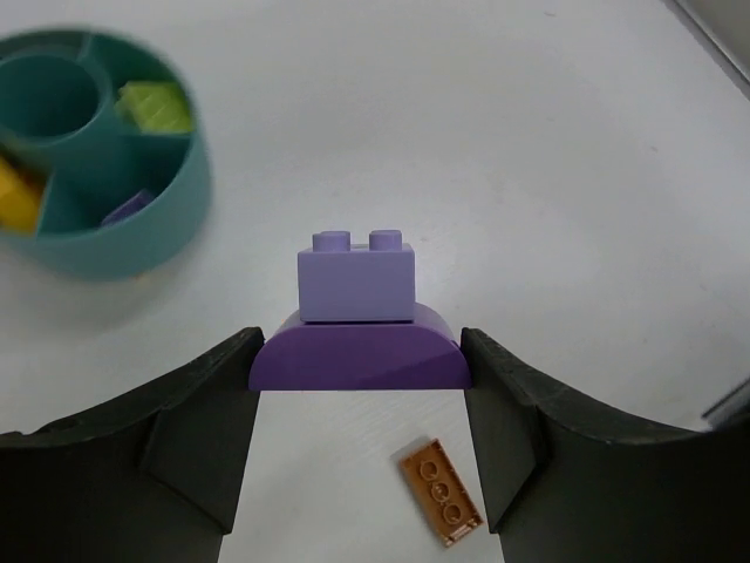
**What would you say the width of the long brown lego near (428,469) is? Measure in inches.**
Approx. 1.3 inches

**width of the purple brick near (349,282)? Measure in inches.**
Approx. 0.8 inches

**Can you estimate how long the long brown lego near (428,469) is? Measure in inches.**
Approx. 2.5 inches

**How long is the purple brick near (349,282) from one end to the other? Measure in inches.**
Approx. 1.2 inches

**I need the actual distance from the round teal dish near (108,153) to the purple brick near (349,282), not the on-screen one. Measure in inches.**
Approx. 8.7 inches

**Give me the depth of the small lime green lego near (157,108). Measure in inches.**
Approx. 11.6 inches

